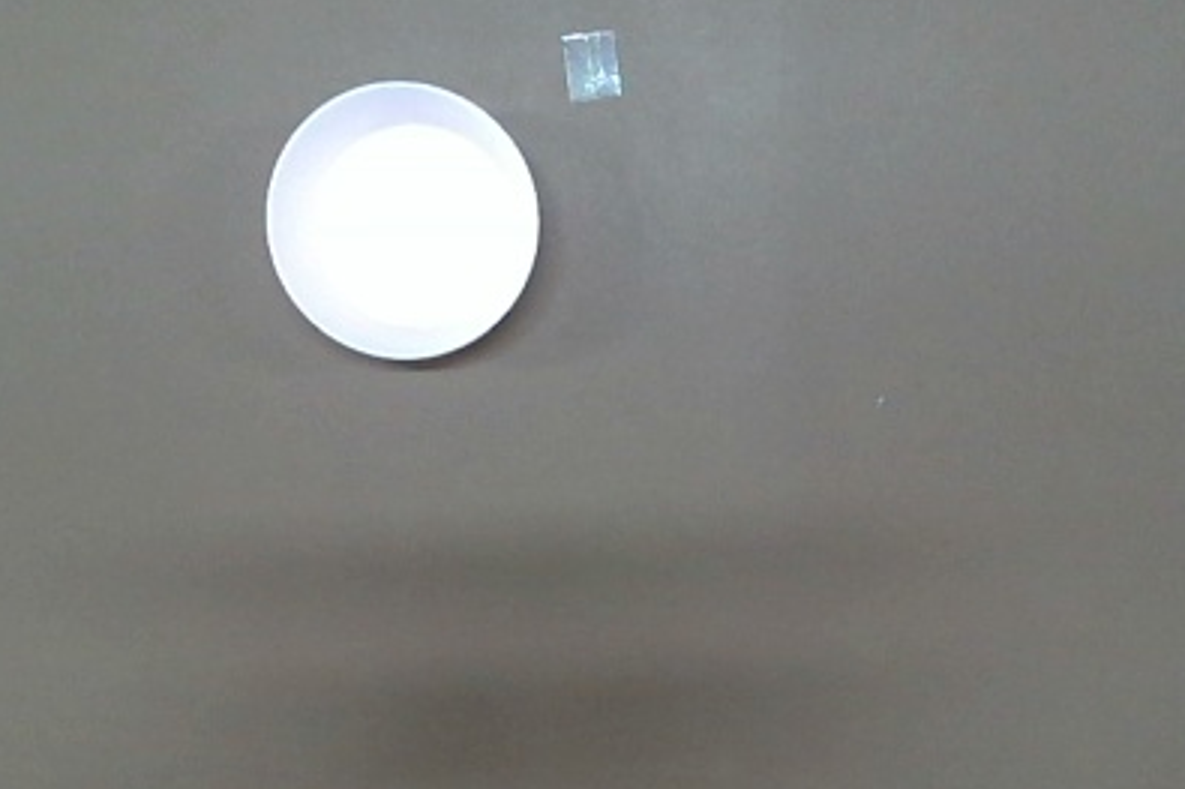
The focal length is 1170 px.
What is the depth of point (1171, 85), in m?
0.534
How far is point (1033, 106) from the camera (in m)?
0.536
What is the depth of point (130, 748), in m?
0.589
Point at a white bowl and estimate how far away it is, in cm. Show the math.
Pixel: (403, 223)
Edges: (403, 82), (403, 358)
Size in pixels = 358 - 82 = 276 px
Actual size ≈ 12.4 cm
Depth = focal length * actual size / size in pixels = 1170 * 12.4 / 276 = 52.6 cm
